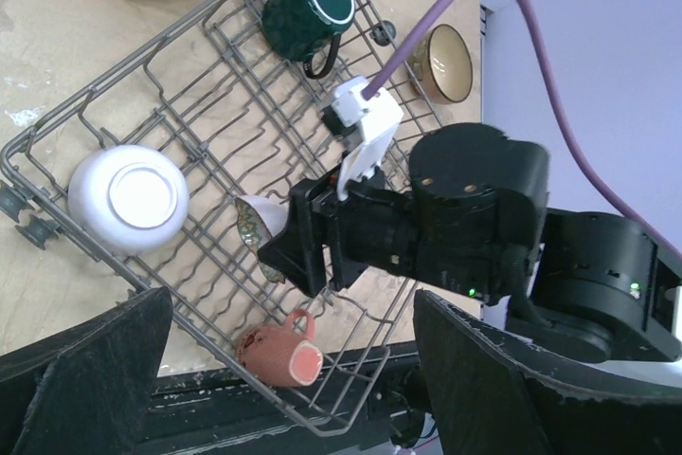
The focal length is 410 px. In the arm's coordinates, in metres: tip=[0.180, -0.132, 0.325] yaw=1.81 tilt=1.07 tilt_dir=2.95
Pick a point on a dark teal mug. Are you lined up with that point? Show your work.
Dark teal mug: at (304, 24)
Spot straight below the gripper: (121, 277)
Offset right in the picture ≈ 0.184 m
Offset up in the picture ≈ 0.292 m
Picture right, in the arm's axes = (cos(yaw), sin(yaw)) = (cos(1.81), sin(1.81)) = (-0.237, 0.972)
Picture up, in the arm's axes = (-sin(yaw), cos(yaw)) = (-0.972, -0.237)
Move = offset right × picture right + offset up × picture up = 0.184 × (-0.237, 0.972) + 0.292 × (-0.972, -0.237) = (-0.327, 0.110) m
New position = tip + move = (0.180, -0.132) + (-0.327, 0.110) = (-0.147, -0.022) m
Distance to move = √((-0.327)² + 0.110²) = 0.345 m
Lined up (within 0.02 m)? 0.345 ≥ 0.02, so no
